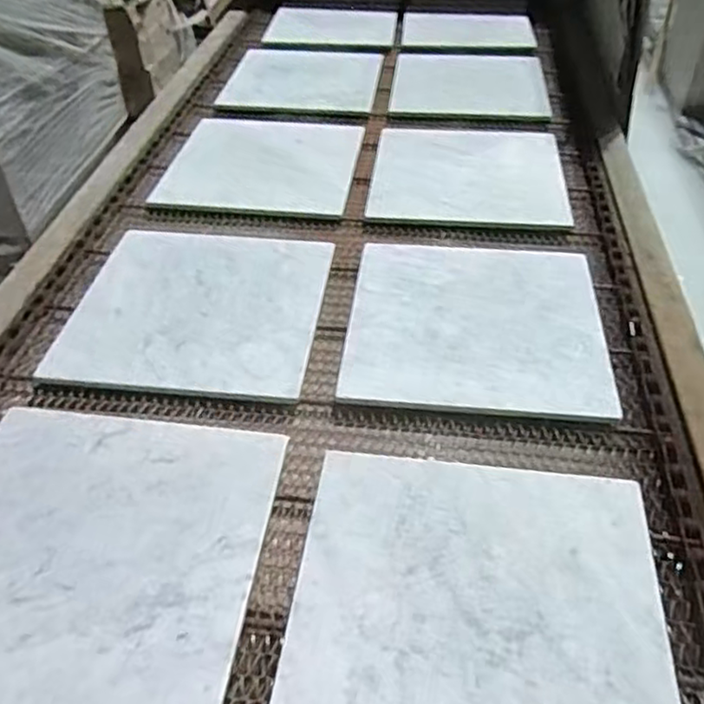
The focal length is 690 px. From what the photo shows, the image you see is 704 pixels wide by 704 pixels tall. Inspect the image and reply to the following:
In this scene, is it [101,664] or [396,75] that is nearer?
[101,664]

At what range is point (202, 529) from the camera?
2.051 feet

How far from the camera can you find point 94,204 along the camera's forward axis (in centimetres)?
103.9

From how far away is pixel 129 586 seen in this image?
586mm

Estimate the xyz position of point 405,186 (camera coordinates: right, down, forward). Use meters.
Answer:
(0.083, -0.257, 1.064)

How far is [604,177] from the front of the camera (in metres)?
1.08

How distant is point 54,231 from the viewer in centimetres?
97.8

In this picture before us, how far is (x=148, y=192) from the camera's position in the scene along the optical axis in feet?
3.45

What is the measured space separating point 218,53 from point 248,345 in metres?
0.95

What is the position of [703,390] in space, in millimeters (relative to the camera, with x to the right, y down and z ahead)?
(382, 42, 745)

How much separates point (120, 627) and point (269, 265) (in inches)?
19.57

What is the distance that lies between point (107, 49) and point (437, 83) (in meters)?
1.29

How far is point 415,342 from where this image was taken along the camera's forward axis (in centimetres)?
79.7

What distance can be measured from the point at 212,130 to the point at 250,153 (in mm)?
113

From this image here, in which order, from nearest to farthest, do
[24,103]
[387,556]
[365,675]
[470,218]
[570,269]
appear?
[365,675]
[387,556]
[570,269]
[470,218]
[24,103]

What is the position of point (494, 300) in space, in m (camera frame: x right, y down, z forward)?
(0.178, -0.065, 0.856)

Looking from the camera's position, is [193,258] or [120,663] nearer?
[120,663]

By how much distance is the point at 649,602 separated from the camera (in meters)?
0.56

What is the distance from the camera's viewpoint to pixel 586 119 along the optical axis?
4.347ft

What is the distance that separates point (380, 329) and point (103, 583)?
15.74 inches

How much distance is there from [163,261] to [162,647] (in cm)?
52.7

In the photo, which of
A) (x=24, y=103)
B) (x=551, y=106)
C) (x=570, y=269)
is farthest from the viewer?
(x=24, y=103)

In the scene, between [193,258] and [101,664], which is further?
[193,258]
